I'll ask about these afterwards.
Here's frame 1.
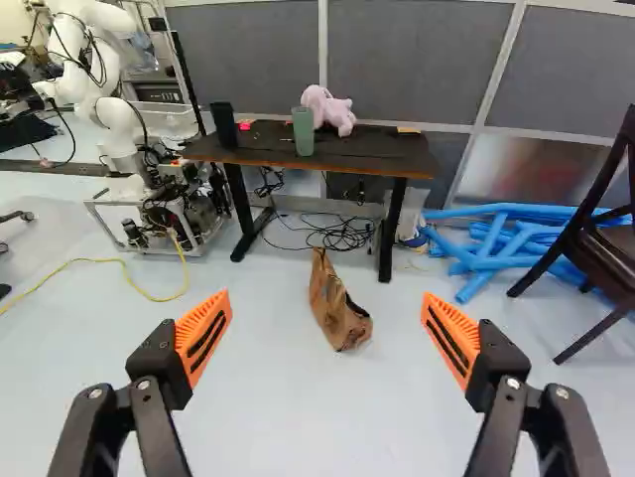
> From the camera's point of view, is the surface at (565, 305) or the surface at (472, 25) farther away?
the surface at (565, 305)
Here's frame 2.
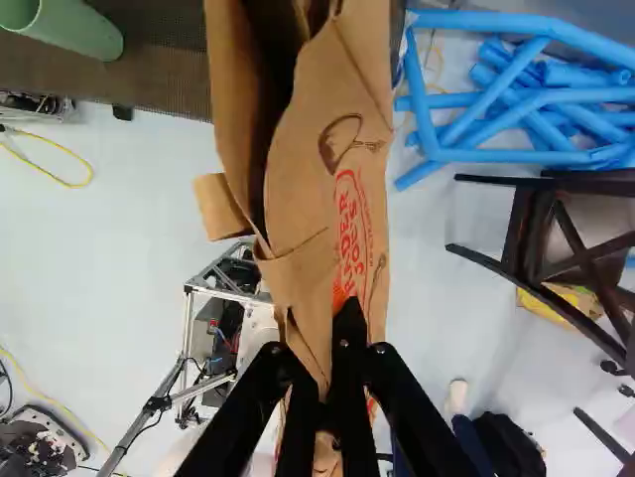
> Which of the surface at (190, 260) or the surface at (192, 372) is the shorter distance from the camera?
the surface at (192, 372)
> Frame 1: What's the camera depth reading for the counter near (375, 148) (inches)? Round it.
42 inches
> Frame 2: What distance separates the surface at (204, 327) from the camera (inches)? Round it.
31 inches
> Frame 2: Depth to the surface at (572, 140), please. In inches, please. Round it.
43 inches
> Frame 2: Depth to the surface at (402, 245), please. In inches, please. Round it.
49 inches
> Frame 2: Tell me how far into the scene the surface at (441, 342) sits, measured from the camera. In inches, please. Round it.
57 inches
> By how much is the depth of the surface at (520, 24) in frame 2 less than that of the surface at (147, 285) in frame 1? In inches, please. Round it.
20 inches
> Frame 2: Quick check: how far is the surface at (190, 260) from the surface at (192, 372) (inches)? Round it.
25 inches
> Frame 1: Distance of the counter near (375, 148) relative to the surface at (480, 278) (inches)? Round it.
33 inches
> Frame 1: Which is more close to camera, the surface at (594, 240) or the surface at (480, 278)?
the surface at (594, 240)
